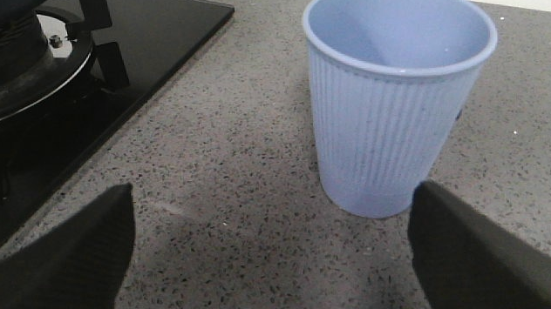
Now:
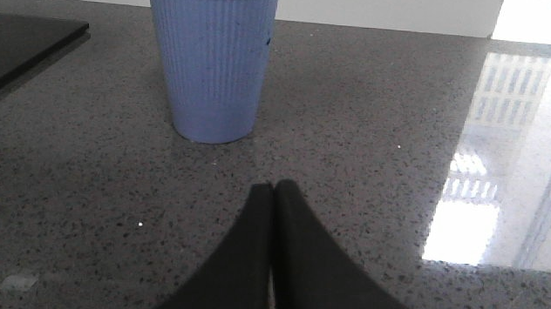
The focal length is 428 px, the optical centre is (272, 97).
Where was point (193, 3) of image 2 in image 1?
[366, 85]
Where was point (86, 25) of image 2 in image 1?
[232, 11]
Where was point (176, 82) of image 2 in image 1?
[330, 152]
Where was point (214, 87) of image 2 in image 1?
[377, 168]
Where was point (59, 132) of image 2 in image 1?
[201, 174]
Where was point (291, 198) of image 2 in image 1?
on the gripper
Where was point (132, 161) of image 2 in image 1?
[274, 233]
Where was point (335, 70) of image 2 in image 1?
[528, 94]
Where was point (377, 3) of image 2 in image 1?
out of view
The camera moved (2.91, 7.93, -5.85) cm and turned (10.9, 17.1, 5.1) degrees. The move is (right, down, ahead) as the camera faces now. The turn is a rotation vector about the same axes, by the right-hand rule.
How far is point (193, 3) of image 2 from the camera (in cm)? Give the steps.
In image 1: (366, 85)
Lens distortion: small
Without the rotation = (366, 85) rotated by (-10.9, -17.1, -5.1) degrees = (239, 164)
Disparity in y = 164 − 3 = 161 px
Pixels from centre = 164 − 97 = 67 px
Depth = (focal length × move down − pixels from centre × move ahead) / disparity = (428 × 7.93 − 67 × (-5.85)) / 161 = (3394.04 − (-391.95)) / 161 = 3785.99 / 161 = 23.5 cm
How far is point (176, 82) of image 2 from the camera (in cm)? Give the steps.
In image 1: (330, 152)
Lens distortion: small
Without the rotation = (330, 152) rotated by (-10.9, -17.1, -5.1) degrees = (209, 239)
Disparity in y = 239 − 82 = 157 px
Pixels from centre = 239 − 97 = 142 px
Depth = (focal length × move down − pixels from centre × move ahead) / disparity = (428 × 7.93 − 142 × (-5.85)) / 157 = (3394.04 − (-830.7)) / 157 = 4224.74 / 157 = 26.9 cm
